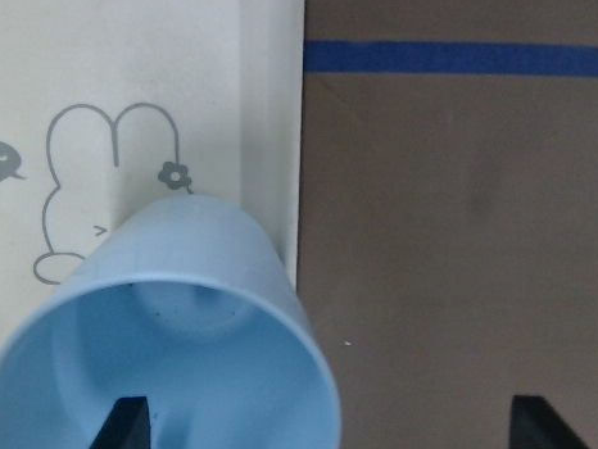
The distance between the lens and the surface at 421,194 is 20.8cm.
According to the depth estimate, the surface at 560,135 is 20.4cm from the camera.
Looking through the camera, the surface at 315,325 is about 22.3cm away.
